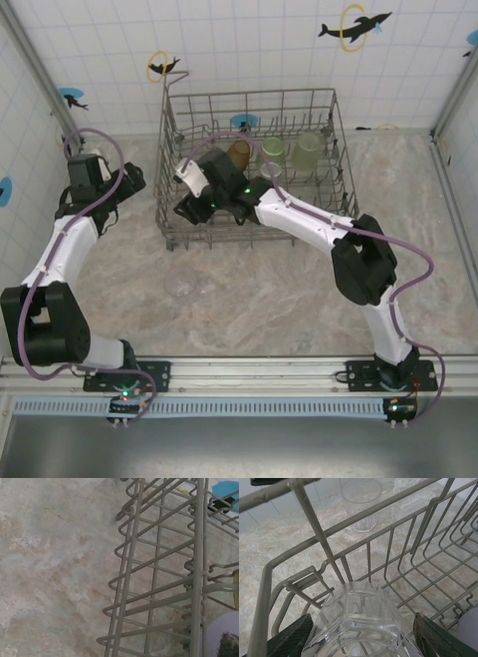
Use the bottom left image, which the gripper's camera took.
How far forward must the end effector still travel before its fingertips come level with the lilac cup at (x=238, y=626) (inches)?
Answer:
5.9 inches
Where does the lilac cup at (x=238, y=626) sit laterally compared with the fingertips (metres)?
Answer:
right: 0.161 metres
